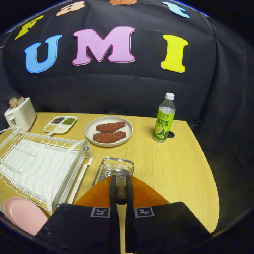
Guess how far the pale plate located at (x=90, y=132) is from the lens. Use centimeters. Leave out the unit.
46.8
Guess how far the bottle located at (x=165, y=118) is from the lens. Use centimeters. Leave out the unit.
37.4
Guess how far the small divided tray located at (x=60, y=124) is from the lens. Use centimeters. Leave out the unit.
49.9
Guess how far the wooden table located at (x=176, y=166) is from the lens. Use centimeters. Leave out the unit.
33.6
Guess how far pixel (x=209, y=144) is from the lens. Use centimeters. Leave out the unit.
67.7
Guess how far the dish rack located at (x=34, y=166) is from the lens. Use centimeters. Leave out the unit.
27.6
